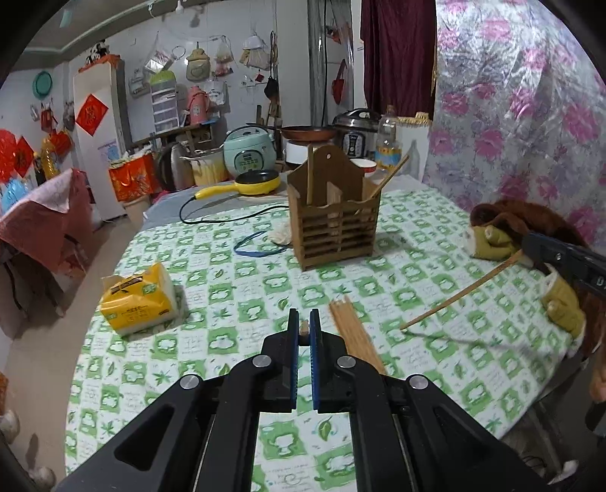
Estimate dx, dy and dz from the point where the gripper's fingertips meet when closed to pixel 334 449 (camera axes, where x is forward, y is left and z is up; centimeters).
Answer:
(4.7, -3.1, -16.1)

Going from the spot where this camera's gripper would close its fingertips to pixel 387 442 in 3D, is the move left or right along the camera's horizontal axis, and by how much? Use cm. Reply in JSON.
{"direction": "right", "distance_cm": 2.0}

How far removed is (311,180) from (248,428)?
0.31m

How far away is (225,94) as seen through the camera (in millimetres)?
1806

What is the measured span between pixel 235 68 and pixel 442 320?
2.58 metres

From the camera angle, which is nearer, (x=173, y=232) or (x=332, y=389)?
(x=332, y=389)

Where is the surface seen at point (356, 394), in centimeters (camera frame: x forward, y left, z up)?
(5.9, -1.5, -4.1)

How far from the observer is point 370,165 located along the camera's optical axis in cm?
78.1

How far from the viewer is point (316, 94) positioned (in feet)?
6.14

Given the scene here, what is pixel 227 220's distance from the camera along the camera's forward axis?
567 mm

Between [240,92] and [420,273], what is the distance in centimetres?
240.5

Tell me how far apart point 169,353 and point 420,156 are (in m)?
1.09

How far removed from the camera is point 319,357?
0.263ft

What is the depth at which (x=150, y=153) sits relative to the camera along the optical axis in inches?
56.84

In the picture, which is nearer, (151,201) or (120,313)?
(120,313)

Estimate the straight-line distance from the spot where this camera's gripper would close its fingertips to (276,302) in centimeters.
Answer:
22.4

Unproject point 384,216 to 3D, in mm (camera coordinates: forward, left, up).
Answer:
(560, -205, 105)

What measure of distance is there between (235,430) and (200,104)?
87.65 inches

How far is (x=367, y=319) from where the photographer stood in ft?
1.04

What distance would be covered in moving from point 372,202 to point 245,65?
92.86 inches

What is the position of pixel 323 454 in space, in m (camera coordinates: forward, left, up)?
(0.173, -0.019, -0.199)

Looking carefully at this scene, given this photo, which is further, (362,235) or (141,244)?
(141,244)

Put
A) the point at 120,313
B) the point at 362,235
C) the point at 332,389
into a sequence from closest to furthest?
the point at 332,389, the point at 120,313, the point at 362,235

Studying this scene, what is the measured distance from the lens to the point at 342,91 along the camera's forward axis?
189.7 centimetres

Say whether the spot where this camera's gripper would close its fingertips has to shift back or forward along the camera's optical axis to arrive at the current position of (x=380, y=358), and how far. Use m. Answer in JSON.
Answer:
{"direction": "forward", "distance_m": 0.134}

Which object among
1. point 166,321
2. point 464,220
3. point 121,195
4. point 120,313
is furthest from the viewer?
point 121,195

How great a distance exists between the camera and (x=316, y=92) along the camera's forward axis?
6.084 feet
